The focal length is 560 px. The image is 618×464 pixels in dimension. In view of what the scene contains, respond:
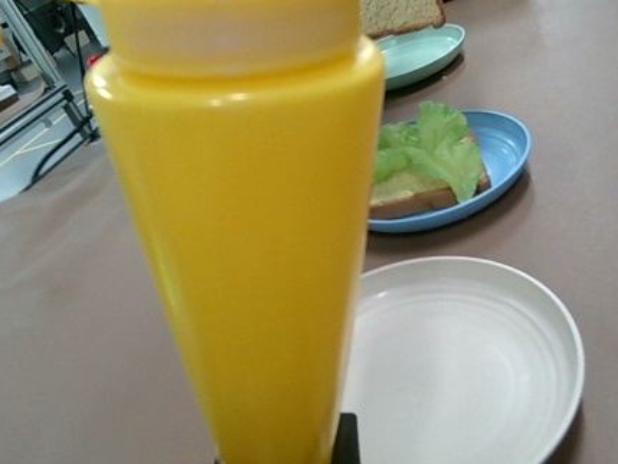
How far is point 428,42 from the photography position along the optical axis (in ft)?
2.737

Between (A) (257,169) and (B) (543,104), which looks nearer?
(A) (257,169)

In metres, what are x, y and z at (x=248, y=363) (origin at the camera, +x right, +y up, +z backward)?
(-0.009, -0.020, -0.086)

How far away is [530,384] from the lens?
303 mm

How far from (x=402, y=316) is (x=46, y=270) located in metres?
0.495

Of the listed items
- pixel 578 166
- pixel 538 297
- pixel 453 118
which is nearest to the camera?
pixel 538 297

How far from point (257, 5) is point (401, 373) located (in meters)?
0.313

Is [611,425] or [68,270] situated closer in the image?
[611,425]

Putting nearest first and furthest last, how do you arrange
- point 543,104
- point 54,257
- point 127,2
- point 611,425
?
point 127,2 < point 611,425 < point 543,104 < point 54,257

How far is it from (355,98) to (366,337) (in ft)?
1.076

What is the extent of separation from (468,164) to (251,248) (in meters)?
0.432

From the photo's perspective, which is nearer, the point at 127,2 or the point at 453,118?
the point at 127,2

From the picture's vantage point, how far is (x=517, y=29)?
0.799m

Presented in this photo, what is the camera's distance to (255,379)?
0.088 meters

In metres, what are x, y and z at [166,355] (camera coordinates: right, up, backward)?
(-0.117, -0.102, -0.463)

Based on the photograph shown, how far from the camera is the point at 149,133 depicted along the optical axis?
0.224 feet

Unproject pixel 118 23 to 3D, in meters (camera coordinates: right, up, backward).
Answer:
(-0.022, 0.025, -0.067)

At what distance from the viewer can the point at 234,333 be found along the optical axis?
0.082m

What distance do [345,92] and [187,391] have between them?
1.269 ft

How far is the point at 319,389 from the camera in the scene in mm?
96

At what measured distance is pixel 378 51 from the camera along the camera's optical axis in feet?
0.248

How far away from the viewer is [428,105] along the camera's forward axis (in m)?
0.531
